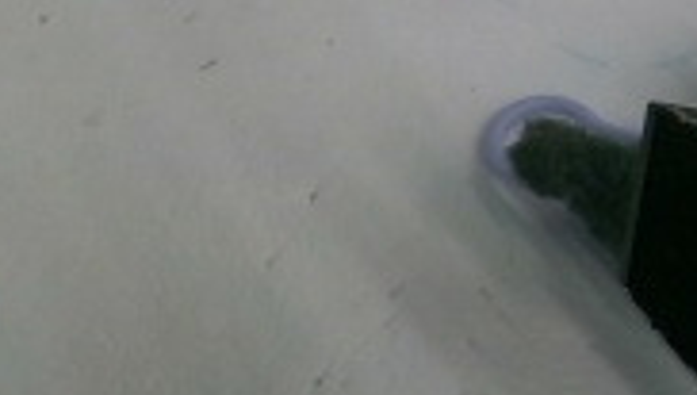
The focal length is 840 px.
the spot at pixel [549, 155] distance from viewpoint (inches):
7.8
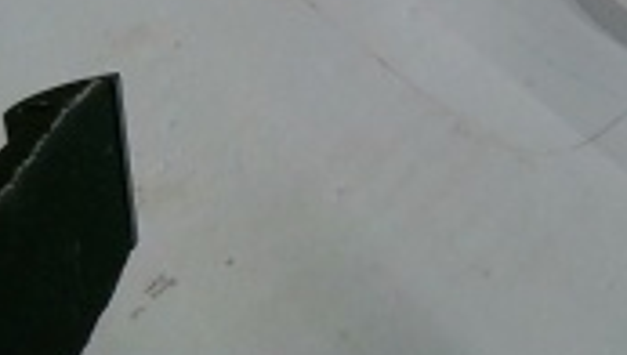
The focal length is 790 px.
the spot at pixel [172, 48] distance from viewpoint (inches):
11.1
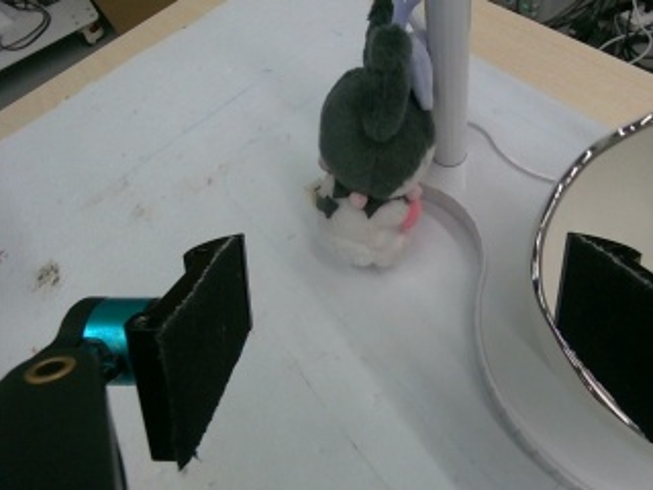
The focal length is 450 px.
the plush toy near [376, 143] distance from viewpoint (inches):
7.3
